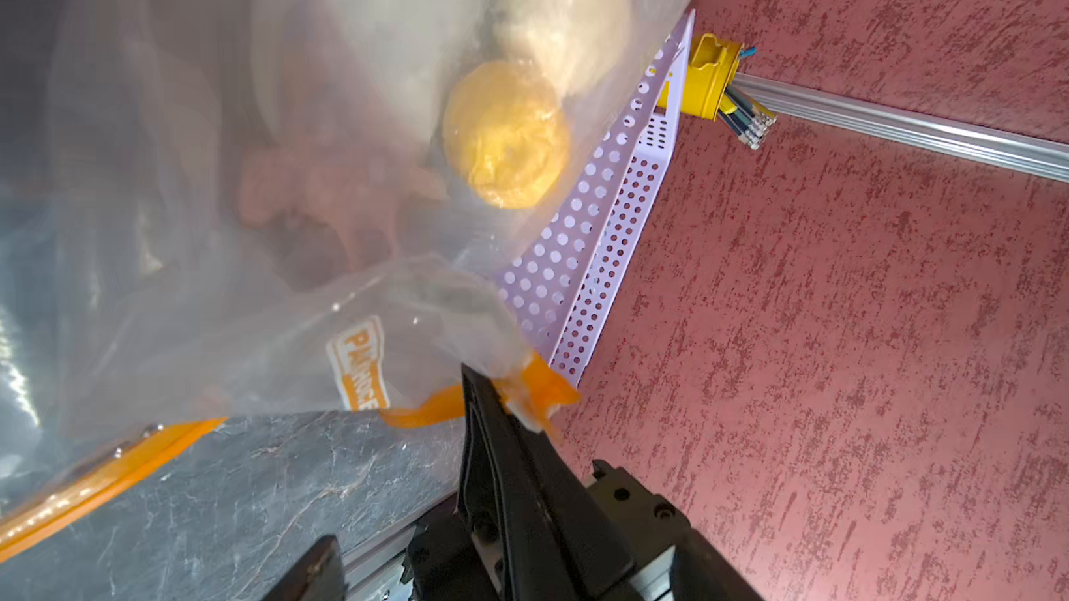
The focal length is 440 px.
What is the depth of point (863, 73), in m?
0.680
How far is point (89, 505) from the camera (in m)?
0.144
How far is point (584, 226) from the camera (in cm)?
35.9
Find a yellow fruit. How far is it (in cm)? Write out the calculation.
Position in the image: (507, 130)
Edge pixels: (462, 173), (554, 92)
Size in the image = √((554 - 462)² + (173 - 92)²) = 123 px
True size ≈ 6.4 cm
Depth = focal length × true size / size in the image = 440 × 6.4 / 123 = 22.9 cm
